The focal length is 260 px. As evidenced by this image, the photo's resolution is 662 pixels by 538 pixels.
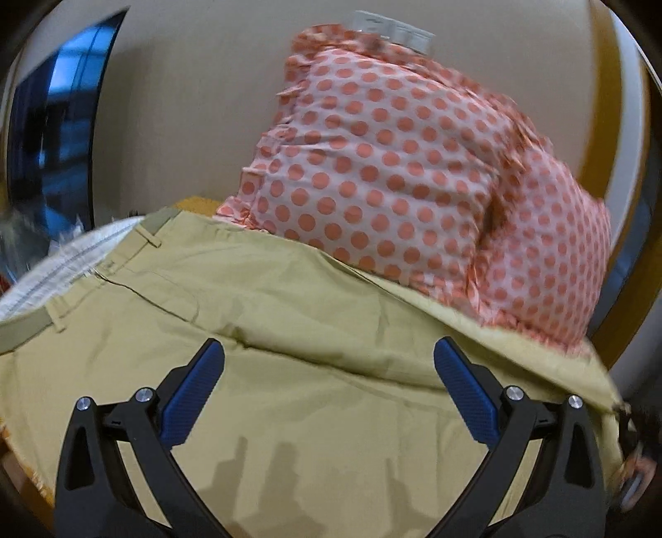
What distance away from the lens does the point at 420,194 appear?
0.389 metres

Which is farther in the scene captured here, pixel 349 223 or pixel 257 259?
pixel 349 223

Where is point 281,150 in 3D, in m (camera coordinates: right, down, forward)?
(-0.086, -0.209, 0.402)

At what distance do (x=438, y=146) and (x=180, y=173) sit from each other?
0.598 meters

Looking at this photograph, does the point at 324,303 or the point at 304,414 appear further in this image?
the point at 324,303

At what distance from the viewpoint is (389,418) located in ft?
0.648

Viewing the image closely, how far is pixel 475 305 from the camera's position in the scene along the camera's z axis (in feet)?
1.316

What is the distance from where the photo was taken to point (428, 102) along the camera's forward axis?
1.153 feet

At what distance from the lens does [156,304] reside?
0.694ft

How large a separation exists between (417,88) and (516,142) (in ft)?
0.860

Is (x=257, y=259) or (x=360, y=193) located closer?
(x=257, y=259)

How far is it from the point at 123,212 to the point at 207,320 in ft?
2.318

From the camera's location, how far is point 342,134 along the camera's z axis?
0.376m

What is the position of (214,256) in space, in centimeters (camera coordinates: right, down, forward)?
(-15.6, -2.0, 31.5)

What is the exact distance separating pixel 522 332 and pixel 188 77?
966 millimetres

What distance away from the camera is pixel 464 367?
0.268 ft

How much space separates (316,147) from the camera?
0.383 meters

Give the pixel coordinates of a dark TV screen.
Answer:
(50, 137)
